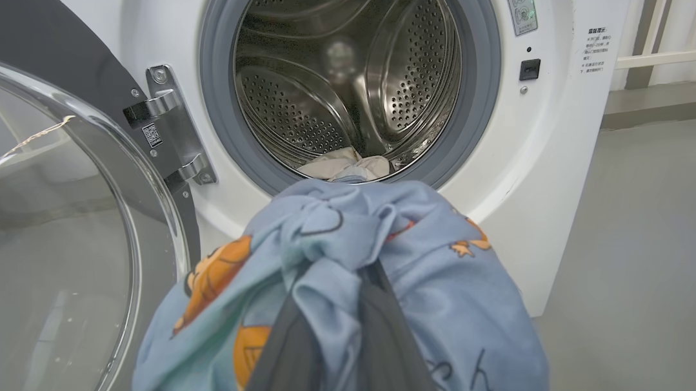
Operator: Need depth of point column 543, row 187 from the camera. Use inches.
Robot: Close to 15.6in.
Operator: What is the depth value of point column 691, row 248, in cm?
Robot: Around 63.4cm.
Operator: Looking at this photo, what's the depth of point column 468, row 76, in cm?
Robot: Point column 468, row 76 sits about 35.0cm away.
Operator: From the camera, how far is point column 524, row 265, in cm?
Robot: Somewhere near 47.3cm.
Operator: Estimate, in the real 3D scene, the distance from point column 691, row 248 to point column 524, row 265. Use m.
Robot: About 0.487m, straight-line.
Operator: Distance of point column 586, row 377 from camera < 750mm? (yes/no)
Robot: yes
